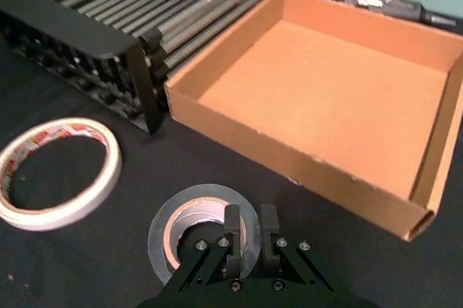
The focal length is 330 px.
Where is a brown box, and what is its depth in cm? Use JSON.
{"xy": [341, 96], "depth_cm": 29.9}
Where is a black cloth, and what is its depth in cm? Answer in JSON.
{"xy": [90, 263], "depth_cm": 20.0}
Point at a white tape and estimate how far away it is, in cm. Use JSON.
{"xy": [57, 217], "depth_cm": 21.0}
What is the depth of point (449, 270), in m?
0.194
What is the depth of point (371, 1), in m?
0.371
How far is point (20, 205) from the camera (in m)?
0.228
